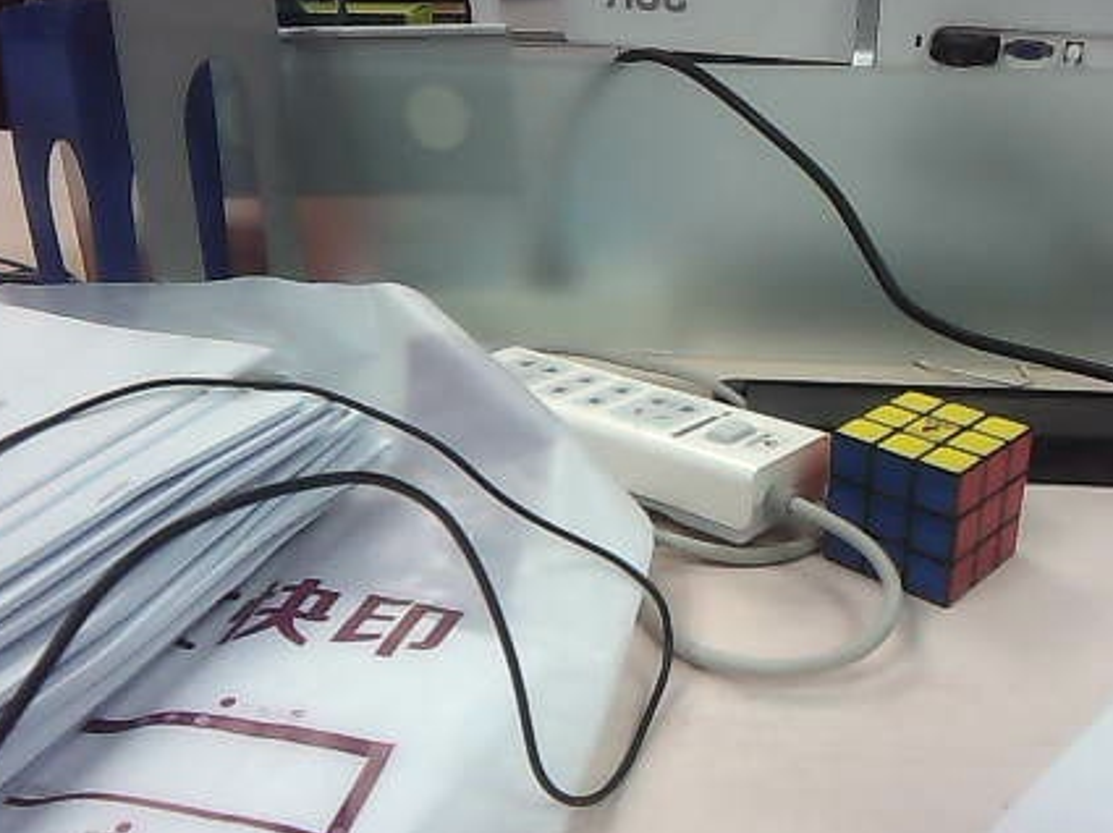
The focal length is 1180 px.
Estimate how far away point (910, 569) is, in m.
0.456
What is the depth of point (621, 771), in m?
0.362
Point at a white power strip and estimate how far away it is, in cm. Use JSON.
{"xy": [721, 470], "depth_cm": 46.5}
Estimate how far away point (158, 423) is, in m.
0.391
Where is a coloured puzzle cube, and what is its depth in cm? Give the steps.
Position in the image: (925, 470)
Edges: (831, 470), (1018, 523)
Size in pixels = √((1018 − 831)² + (523 − 470)²) = 194 px
Physical size ≈ 7.8 cm
Distance from the camera = focal length × physical size / size in pixels = 1180 × 7.8 / 194 = 47.4 cm
